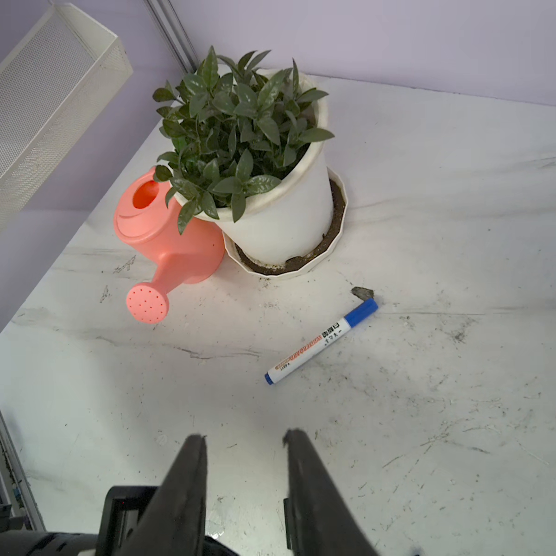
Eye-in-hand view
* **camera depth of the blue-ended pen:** 0.321 m
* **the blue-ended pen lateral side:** Right
